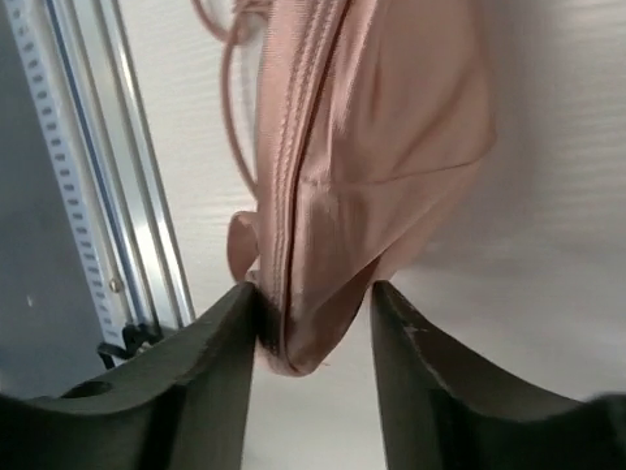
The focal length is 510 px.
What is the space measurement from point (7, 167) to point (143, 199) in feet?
0.669

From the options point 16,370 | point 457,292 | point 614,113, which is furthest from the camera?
point 16,370

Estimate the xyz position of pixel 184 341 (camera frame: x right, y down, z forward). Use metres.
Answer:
(-0.025, 0.021, 0.101)

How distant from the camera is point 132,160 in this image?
0.314 meters

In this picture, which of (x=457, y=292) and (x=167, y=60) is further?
(x=167, y=60)

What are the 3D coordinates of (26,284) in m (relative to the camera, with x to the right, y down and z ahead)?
(-0.280, 0.048, 0.503)

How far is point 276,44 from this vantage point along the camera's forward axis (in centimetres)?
11.8

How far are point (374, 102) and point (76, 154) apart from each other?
291mm

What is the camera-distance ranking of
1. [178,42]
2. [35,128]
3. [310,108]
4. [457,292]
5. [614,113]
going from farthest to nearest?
[35,128] > [178,42] > [457,292] > [614,113] > [310,108]

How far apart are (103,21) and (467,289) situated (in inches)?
9.80

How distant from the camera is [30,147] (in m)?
0.398

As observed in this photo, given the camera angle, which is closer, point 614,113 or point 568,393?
point 614,113

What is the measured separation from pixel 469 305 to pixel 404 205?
0.250 ft

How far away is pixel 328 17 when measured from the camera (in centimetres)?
11.0

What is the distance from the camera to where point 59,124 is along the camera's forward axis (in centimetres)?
35.2

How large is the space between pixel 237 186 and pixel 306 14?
152 millimetres

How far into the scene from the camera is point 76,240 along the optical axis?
1.296 feet

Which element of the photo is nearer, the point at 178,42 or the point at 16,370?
the point at 178,42

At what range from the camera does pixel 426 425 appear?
8.2cm

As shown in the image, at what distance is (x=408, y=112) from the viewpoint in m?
0.124

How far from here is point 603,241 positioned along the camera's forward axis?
153mm

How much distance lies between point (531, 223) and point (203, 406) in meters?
0.122

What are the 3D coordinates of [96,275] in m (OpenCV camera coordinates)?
(-0.164, 0.031, 0.390)
